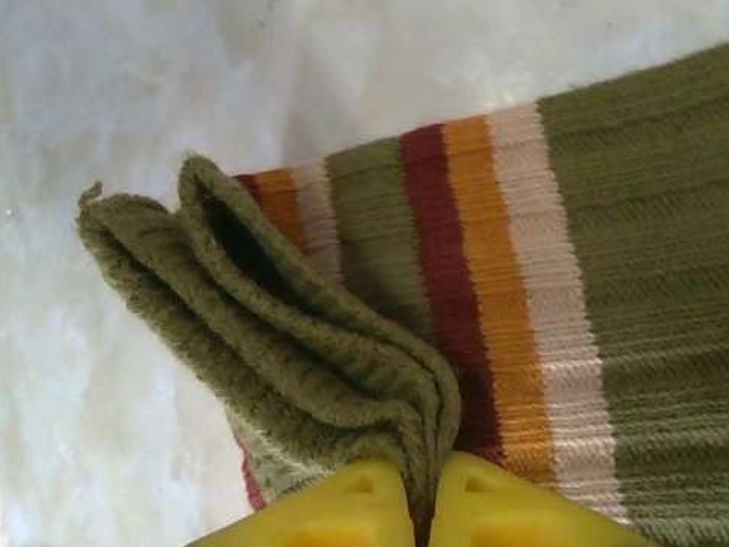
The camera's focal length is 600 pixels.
Ranking pixel (133, 246) and pixel (104, 158) by depth, the farther comes out as pixel (104, 158).
The z-distance from the camera to pixel (263, 427) is 9.7 centimeters.
Judging by eye, the olive sock at (654, 271) is 9.6 centimeters from the camera.
